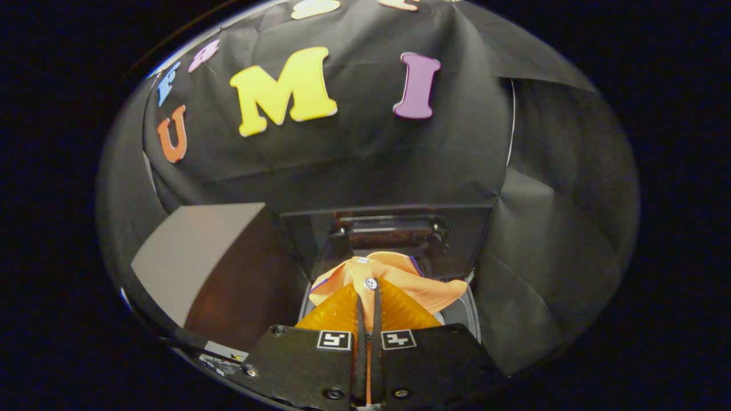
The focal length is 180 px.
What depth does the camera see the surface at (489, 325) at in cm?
55.1 cm.
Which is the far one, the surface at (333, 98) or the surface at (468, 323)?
The surface at (333, 98).
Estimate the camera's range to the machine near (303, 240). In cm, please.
29.8 cm.
